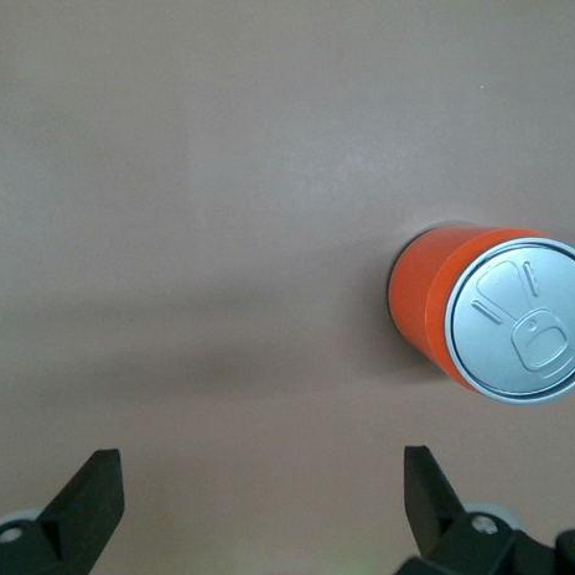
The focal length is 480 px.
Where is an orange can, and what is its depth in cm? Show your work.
Pixel: (506, 307)
Endpoints: (464, 386), (533, 231)
Size in pixels = sqrt((533 - 464)^2 + (386 - 231)^2) = 170 px
True size: about 16.4 cm
Depth = focal length * true size / size in pixels = 480 * 16.4 / 170 = 46.3 cm
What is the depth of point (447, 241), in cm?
53.8
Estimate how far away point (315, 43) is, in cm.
60.9
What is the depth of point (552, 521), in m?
0.713
